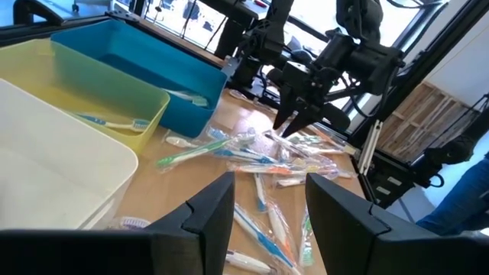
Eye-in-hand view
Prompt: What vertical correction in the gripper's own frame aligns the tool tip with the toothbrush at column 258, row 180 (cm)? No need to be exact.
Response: down by 15 cm

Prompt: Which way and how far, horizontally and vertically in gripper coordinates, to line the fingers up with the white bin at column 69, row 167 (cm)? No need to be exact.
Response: left by 20 cm, down by 6 cm

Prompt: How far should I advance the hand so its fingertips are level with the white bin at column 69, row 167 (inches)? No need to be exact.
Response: approximately 5 in

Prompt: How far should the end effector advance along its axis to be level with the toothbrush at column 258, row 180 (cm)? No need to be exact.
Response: approximately 26 cm

